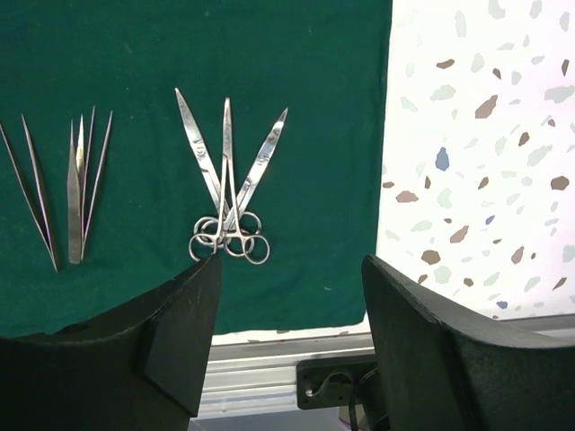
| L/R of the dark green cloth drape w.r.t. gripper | Right. |
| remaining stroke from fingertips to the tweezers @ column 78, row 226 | 10.3 cm. |
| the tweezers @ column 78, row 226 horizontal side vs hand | Left. |
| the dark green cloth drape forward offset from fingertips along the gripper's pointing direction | 17.9 cm. |
